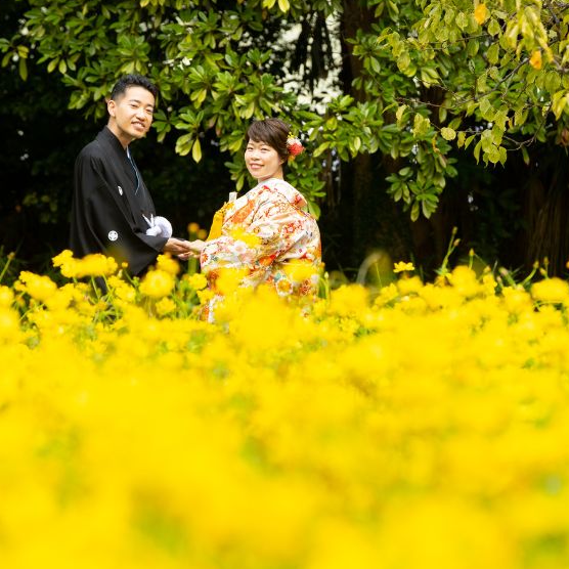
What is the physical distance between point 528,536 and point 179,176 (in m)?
13.1

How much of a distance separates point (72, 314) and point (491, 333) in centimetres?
102

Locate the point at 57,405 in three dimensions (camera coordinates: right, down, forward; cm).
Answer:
(-36, 19, 307)

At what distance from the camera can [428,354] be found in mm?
3182

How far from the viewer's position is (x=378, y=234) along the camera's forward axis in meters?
14.4

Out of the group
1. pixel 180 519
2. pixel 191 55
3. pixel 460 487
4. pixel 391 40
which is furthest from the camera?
pixel 191 55

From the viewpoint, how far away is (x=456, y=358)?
149 inches

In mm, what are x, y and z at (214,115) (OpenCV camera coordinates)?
(-434, -1048, 11895)

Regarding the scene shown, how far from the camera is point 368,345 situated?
3623 millimetres

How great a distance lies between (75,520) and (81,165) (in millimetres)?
6060

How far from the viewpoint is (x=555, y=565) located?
6.94 ft

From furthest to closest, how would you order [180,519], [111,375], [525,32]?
[525,32] → [111,375] → [180,519]

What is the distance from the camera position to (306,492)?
2.12 m

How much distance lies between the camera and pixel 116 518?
193 centimetres

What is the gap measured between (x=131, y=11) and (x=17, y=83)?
3.66m

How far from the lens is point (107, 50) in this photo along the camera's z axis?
12.4 metres

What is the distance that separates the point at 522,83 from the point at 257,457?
19.0ft

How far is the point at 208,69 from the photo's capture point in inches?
453

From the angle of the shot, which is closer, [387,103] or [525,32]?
[525,32]

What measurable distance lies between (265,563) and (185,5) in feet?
34.7

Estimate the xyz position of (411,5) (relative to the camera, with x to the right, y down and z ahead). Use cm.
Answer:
(77, -169, 1164)

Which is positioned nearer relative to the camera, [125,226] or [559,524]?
[559,524]
